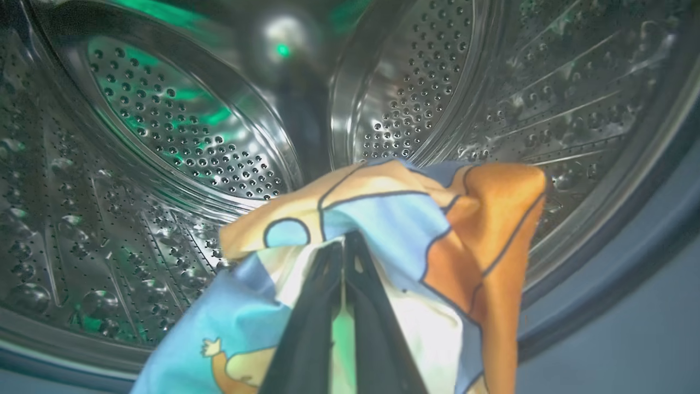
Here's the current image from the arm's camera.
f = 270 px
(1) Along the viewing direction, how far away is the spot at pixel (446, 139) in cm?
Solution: 34.3 centimetres
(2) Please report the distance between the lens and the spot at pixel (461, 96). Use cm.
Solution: 31.5 centimetres
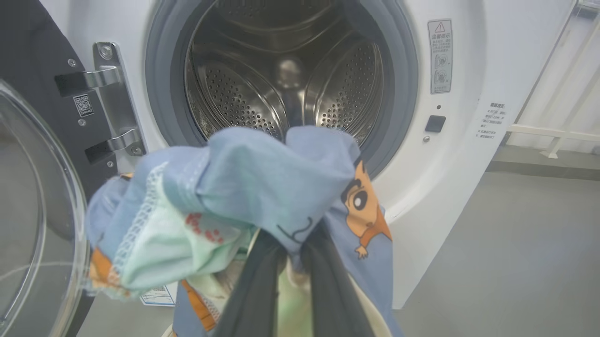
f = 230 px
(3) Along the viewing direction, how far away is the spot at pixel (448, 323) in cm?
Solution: 49.6 centimetres
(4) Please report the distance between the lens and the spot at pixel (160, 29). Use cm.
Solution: 22.4 centimetres
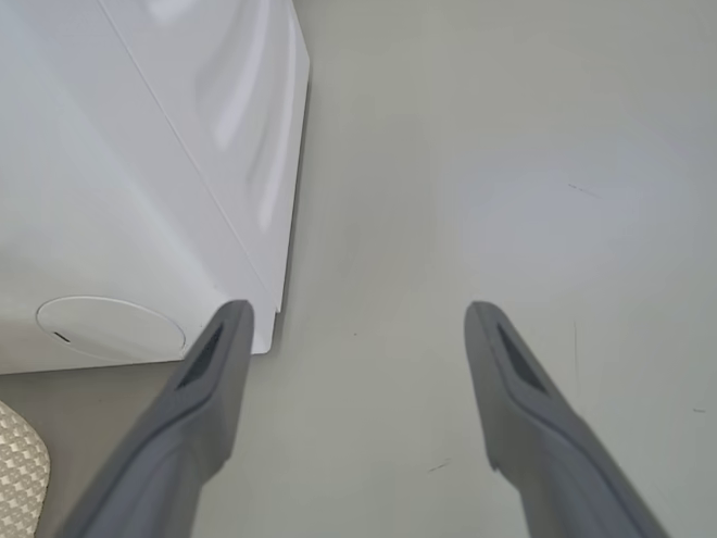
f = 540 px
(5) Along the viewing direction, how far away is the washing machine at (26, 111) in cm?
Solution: 21.7 centimetres
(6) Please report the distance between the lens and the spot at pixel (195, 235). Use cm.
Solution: 30.7 centimetres
